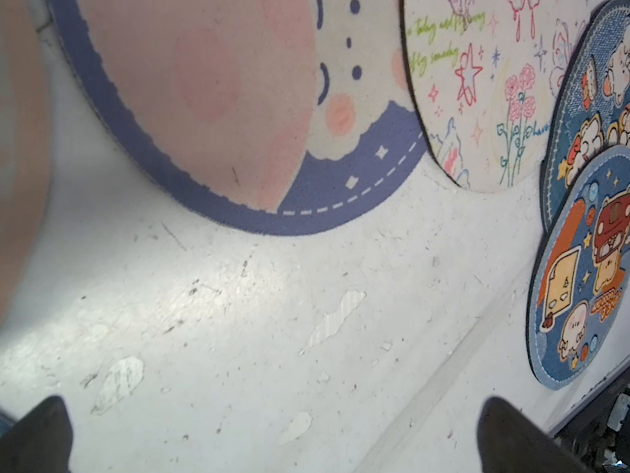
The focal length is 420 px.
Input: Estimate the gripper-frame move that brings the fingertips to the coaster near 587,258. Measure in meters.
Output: right by 0.230 / down by 0.099 / forward by 0.193
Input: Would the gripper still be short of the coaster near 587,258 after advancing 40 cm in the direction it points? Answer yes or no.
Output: No
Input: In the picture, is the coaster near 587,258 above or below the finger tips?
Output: Above
